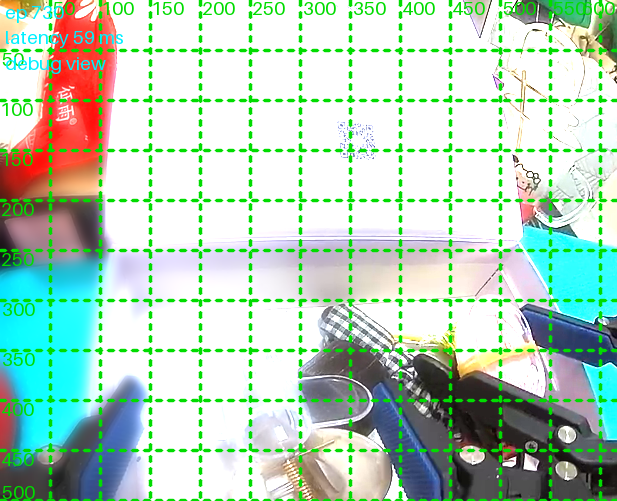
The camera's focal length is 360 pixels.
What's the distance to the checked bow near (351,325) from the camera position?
Looks like 171 mm.
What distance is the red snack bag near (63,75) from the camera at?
It's about 138 mm away.
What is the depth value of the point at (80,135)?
136 mm from the camera.
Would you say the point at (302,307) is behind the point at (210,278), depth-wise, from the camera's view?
yes
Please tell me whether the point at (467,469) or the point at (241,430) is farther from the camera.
It's the point at (241,430).
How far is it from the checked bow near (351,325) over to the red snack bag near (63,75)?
It comes to 196 mm.
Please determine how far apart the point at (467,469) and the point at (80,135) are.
It comes to 188 mm.
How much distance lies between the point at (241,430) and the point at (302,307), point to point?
Approximately 106 mm.
